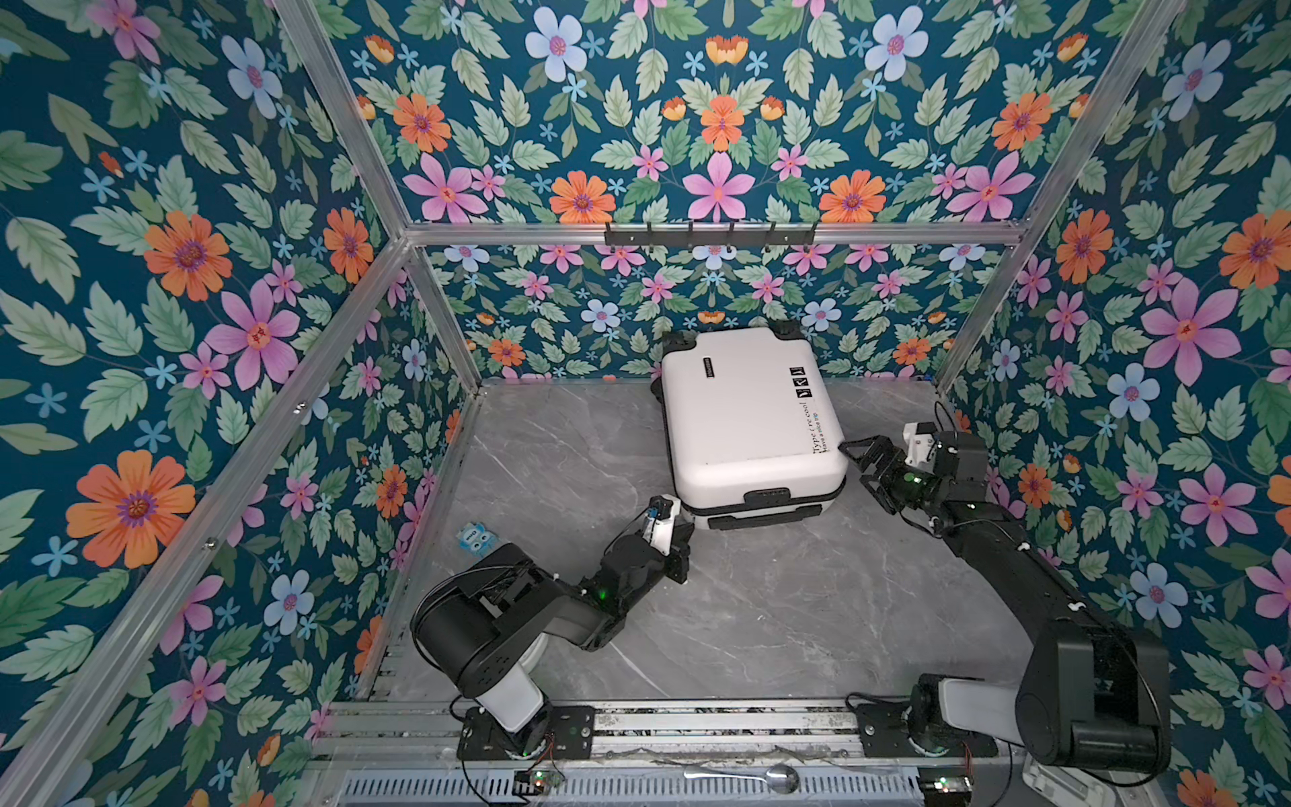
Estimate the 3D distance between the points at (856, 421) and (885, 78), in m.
0.66
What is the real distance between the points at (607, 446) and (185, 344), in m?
0.69
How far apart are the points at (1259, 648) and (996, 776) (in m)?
0.36
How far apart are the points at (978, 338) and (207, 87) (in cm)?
136.3
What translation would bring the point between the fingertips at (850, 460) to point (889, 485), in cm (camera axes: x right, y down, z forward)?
2.9, 3.2, -9.6
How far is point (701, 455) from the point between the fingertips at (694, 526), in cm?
14.0
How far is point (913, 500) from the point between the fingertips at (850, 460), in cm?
14.6
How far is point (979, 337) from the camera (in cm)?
111.8
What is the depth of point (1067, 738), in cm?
41.5
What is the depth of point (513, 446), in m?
1.11
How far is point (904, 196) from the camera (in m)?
0.90
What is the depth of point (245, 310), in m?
0.63
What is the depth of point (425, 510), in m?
1.06
